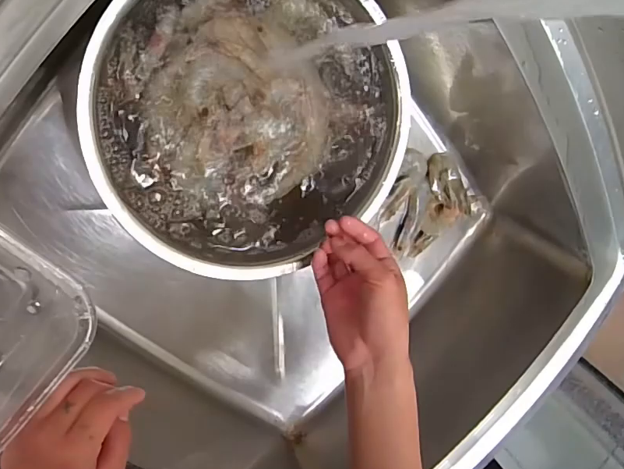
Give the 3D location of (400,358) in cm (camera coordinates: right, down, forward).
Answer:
(6.9, 8.8, 34.4)

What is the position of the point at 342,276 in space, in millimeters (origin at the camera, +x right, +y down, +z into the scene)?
(26, 35, 410)

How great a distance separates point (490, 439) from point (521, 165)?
32.6cm

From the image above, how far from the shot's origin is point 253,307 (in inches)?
22.23

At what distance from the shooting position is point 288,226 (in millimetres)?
427

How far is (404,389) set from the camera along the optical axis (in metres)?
0.34

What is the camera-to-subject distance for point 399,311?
352 millimetres

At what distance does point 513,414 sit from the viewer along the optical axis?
475 mm

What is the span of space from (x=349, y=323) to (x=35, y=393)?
0.23 meters

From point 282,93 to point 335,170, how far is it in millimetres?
84

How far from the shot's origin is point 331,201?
434 mm

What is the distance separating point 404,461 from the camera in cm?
32.8

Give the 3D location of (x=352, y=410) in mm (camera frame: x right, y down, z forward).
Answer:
(36, 130, 347)

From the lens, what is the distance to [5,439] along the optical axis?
0.20 meters

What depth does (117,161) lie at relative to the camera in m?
0.34
